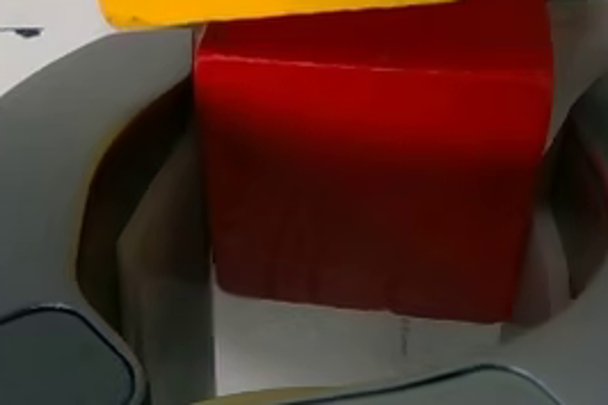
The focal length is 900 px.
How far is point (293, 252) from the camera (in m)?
0.113
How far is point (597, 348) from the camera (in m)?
0.066
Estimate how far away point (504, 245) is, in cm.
10.5
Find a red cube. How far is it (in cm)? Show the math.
Position in the image: (373, 140)
Edges: (200, 123), (547, 123)
Apparent size = 547 - 200 = 347 px
Physical size: about 3.8 cm
Depth = focal length * physical size / apparent size = 900 * 3.8 / 347 = 9.9 cm
